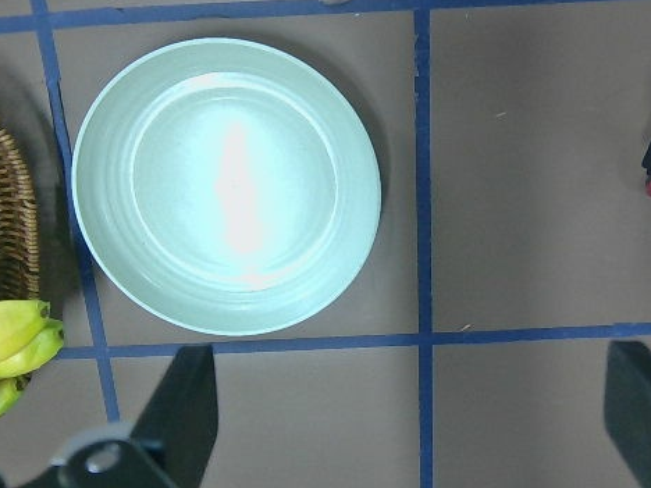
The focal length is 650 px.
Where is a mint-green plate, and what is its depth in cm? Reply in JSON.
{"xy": [227, 175], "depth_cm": 42.8}
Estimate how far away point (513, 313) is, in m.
0.47
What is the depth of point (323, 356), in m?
0.48
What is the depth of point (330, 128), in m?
0.41
